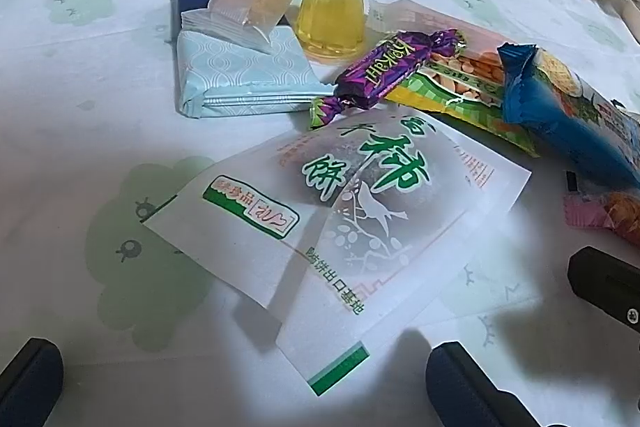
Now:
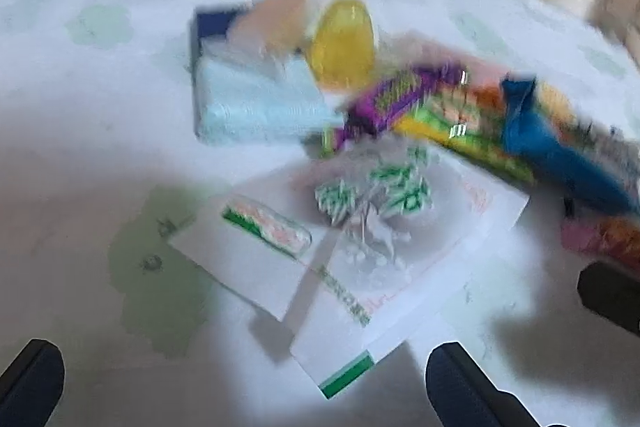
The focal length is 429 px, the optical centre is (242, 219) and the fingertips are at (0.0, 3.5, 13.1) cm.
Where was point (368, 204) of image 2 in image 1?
[360, 180]
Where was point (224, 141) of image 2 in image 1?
[206, 116]
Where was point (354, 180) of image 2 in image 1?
[345, 155]
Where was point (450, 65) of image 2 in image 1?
[445, 33]
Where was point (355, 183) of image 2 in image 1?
[345, 158]
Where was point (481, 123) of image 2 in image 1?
[479, 93]
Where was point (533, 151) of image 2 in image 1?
[535, 121]
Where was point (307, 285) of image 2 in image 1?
[294, 269]
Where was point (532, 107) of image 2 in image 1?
[533, 75]
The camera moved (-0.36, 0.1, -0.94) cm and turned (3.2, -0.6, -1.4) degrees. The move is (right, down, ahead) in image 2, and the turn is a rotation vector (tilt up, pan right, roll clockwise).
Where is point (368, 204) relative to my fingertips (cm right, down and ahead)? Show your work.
In image 1: (360, 180)
Lens distortion: small
With the camera's turn undone = (360, 180) rotated by (-3.2, 0.6, 1.4) degrees = (365, 207)
Parallax in x = 365 - 368 = -3 px, too small to triangulate
Depth ≈ 12.2 cm
Right of the camera = (x - centre x) * depth / focal length = (368 - 242) * 12.2 / 429 = 3.6 cm
Down from the camera = (y - centre y) * depth / focal length = (204 - 219) * 12.2 / 429 = -0.4 cm
Offset = (right, down, depth) - fingertips = (3.6, -0.4, 12.2) - (0.0, 3.5, 13.1) = (3.6, -3.9, -0.9) cm
Between the fingers? no
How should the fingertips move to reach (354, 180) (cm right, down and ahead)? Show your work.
In image 1: (345, 155)
Lens distortion: small
With the camera's turn undone = (345, 155) rotated by (-3.2, 0.6, 1.4) degrees = (350, 182)
Parallax in x = 350 - 354 = -4 px, too small to triangulate
Depth ≈ 12.9 cm
Right of the camera = (x - centre x) * depth / focal length = (354 - 242) * 12.9 / 429 = 3.4 cm
Down from the camera = (y - centre y) * depth / focal length = (180 - 219) * 12.9 / 429 = -1.2 cm
Offset = (right, down, depth) - fingertips = (3.4, -1.2, 12.9) - (0.0, 3.5, 13.1) = (3.4, -4.7, -0.2) cm
Between the fingers? no
